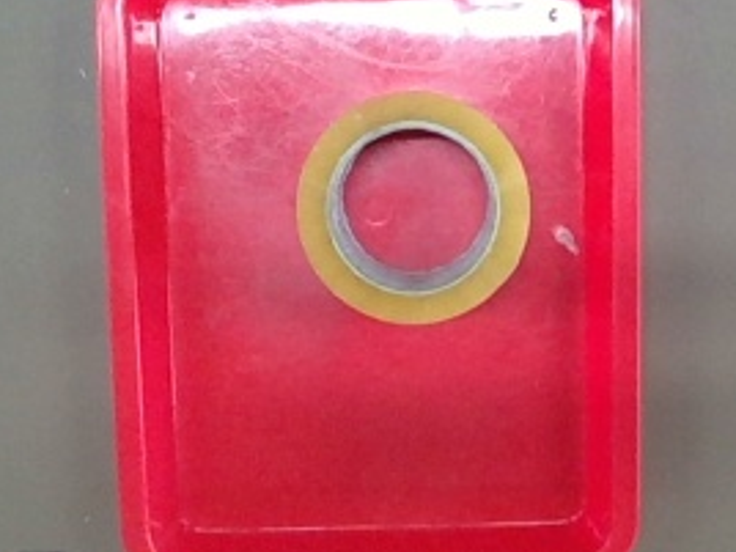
### In this picture, how far from the camera is the surface at x=454, y=116? Tell me briefly.
Close to 0.498 m.

### is the surface at x=536, y=190 further away than 0.82 m from cam
(Y/N)
N.

### Where along the depth axis is the surface at x=276, y=399, counting from the camera? Answer in a sentence.
Its depth is about 0.578 m.

### How far does the surface at x=124, y=347 lie from the point of view of this shot? Tell me briefly.
0.548 m or so.

